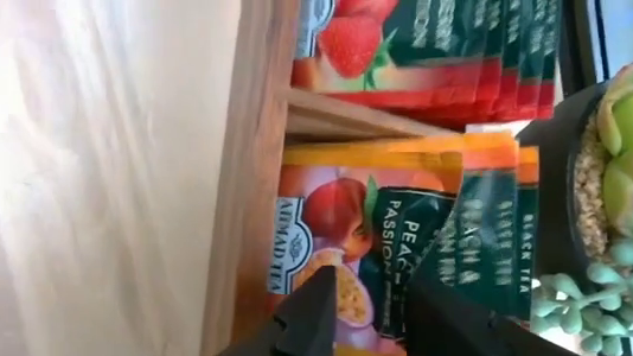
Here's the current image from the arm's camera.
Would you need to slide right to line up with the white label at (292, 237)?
No

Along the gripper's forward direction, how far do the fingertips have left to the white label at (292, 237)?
0.010 meters in the pointing direction.

